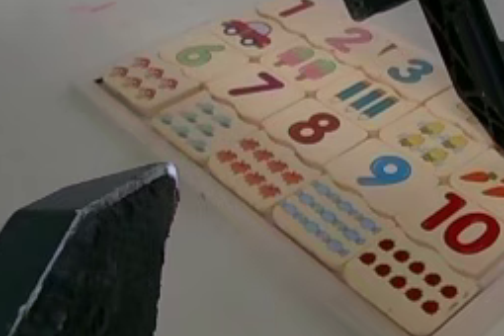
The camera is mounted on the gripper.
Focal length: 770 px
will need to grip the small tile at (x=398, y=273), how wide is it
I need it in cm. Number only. 3.6
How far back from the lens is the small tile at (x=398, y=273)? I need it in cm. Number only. 24.9
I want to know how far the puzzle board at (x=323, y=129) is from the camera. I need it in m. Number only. 0.303
